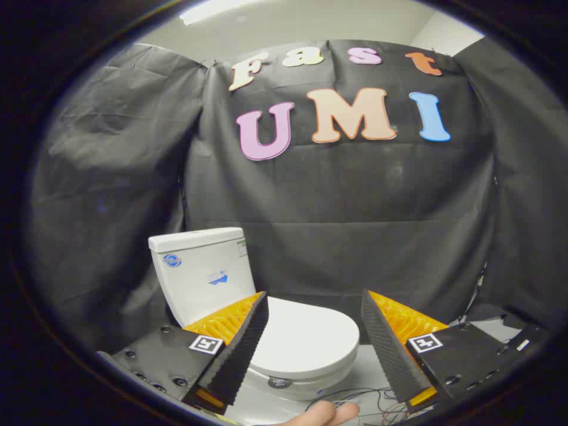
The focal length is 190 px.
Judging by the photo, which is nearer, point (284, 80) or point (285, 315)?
point (285, 315)

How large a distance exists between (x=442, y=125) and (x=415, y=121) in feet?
0.45

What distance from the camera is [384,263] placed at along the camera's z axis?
705mm

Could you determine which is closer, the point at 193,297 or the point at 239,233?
the point at 193,297

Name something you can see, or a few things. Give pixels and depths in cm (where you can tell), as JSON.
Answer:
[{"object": "toilet lid", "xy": [306, 344]}, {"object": "toilet tank", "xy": [202, 269], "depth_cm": 54.0}]

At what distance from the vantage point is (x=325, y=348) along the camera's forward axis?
0.33m

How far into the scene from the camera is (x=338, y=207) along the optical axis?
0.75 meters

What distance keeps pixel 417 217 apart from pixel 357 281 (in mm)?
407

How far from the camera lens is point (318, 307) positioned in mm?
521

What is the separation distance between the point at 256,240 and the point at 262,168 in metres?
0.37

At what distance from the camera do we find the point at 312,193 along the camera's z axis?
0.78 meters

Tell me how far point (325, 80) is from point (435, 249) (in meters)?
1.01

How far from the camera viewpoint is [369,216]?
720 millimetres

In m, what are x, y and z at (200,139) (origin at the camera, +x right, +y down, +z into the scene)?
(-0.475, -0.457, 0.926)

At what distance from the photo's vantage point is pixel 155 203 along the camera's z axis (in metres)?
0.75

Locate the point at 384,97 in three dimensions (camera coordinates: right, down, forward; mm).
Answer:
(405, -593, 620)

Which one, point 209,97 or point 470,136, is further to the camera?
point 209,97

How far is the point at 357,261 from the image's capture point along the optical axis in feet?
2.42
